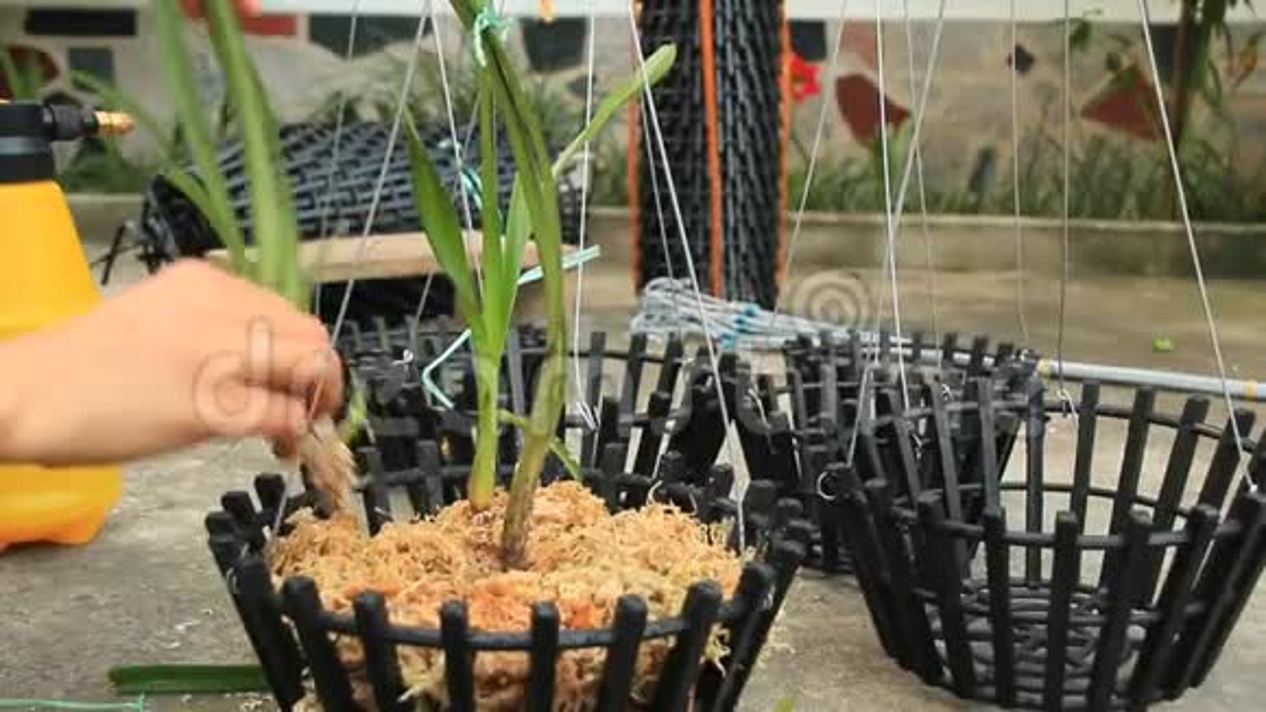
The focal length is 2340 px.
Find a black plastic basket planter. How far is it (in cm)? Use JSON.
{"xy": [839, 402], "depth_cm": 150.2}
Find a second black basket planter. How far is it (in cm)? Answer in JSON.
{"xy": [596, 409], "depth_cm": 142.0}
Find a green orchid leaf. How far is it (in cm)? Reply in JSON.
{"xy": [442, 228], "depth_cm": 110.8}
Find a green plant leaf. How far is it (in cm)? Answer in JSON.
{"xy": [568, 156], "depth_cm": 112.2}
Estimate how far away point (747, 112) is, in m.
2.248
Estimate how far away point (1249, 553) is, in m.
1.207
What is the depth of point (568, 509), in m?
1.151
